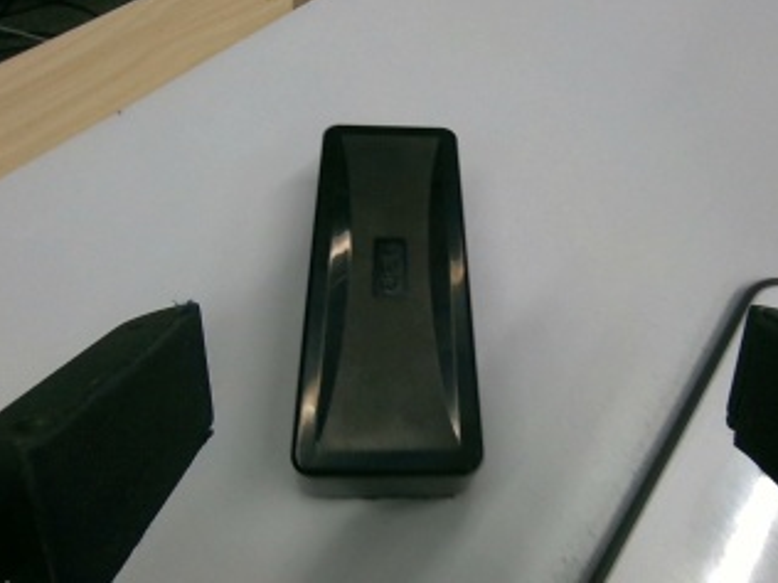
The width of the black glossy plastic whiteboard eraser seen at <387, 421> is 4.8 centimetres.
